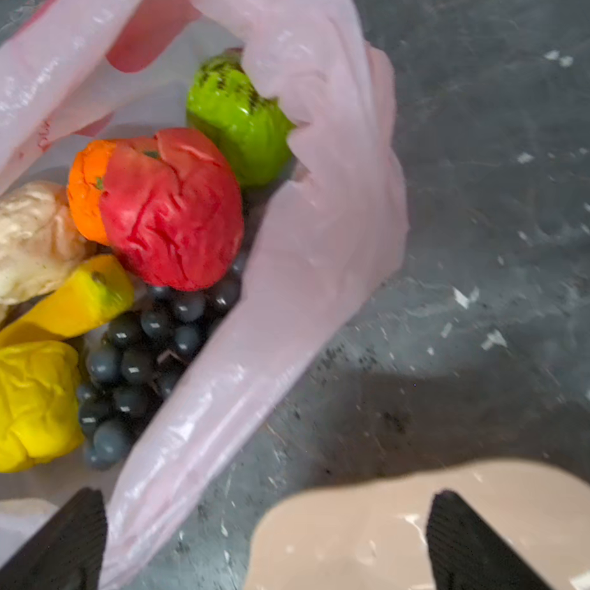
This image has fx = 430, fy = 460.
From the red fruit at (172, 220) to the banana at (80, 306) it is 10.8 centimeters.
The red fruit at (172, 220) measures 6.1 centimeters across.
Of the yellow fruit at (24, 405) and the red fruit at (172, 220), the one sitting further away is the yellow fruit.
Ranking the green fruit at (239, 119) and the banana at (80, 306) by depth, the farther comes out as the banana.
